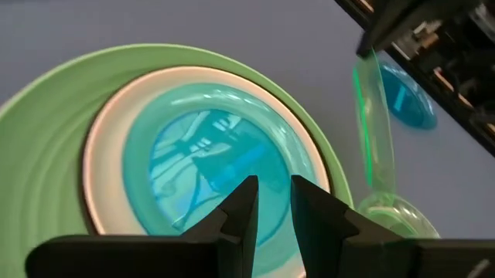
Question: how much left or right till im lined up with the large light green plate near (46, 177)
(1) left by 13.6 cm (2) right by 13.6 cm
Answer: 1

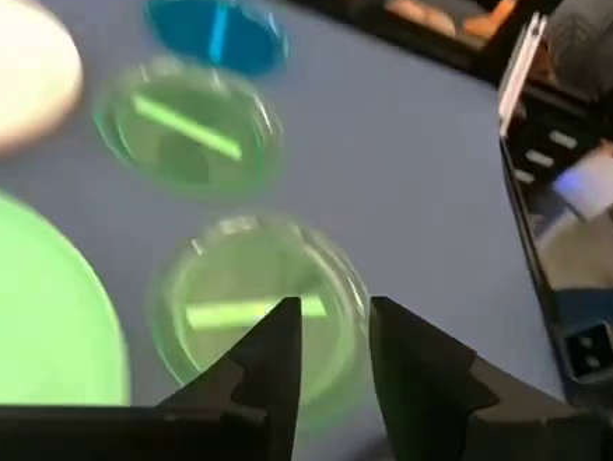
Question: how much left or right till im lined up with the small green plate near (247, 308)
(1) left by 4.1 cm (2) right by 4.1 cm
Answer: 1

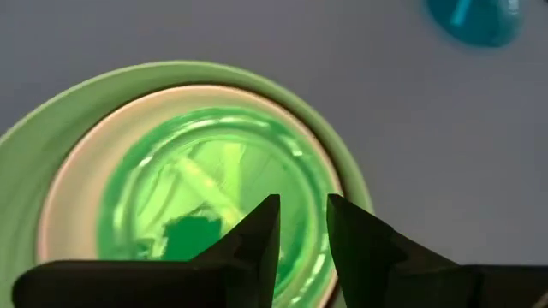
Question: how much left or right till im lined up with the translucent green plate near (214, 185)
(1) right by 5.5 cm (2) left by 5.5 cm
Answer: 2

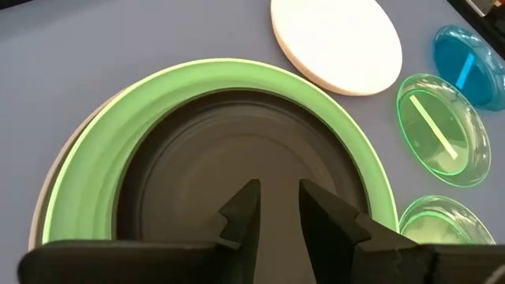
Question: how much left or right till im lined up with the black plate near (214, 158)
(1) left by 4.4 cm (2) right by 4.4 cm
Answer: 1

